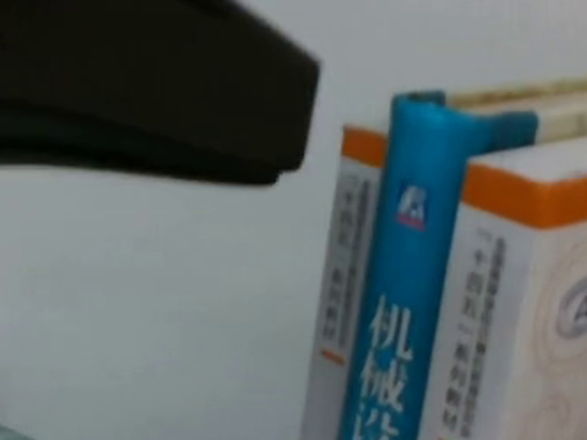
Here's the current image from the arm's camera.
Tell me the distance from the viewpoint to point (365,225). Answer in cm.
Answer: 20.1
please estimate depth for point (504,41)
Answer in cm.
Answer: 39.6
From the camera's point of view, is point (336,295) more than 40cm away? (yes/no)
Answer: no
